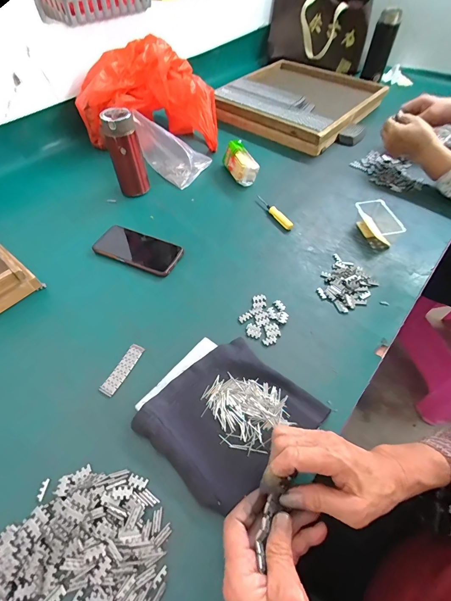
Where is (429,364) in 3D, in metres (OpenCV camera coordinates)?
(0.625, 0.197, 0.924)

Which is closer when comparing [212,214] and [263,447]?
[263,447]

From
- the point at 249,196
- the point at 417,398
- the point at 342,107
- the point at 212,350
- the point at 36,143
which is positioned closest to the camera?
the point at 212,350

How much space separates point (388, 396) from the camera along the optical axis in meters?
1.040

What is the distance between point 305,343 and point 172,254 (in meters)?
0.283

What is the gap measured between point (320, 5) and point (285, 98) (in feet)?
1.357

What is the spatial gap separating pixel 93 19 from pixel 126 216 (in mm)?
483

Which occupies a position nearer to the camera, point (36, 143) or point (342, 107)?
point (36, 143)

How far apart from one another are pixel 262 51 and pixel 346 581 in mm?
1430

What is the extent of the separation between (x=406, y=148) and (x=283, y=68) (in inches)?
23.70

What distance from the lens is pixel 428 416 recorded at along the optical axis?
0.998 meters

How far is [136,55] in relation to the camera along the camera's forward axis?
2.307 ft

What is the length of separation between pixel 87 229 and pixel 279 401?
0.505m

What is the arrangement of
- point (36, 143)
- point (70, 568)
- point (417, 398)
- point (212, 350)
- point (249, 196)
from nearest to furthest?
point (70, 568)
point (212, 350)
point (249, 196)
point (36, 143)
point (417, 398)

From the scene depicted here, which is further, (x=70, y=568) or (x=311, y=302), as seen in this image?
(x=311, y=302)

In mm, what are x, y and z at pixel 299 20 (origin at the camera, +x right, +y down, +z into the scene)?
(241, -908, 979)

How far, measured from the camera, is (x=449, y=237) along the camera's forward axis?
0.568 metres

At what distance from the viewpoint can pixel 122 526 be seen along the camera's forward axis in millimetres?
317

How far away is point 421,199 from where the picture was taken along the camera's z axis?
24.64 inches

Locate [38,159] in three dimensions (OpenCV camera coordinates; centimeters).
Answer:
(-48.3, -36.3, 77.9)

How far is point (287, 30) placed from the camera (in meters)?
0.995

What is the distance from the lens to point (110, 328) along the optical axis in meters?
0.510

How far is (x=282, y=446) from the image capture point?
28.8 cm
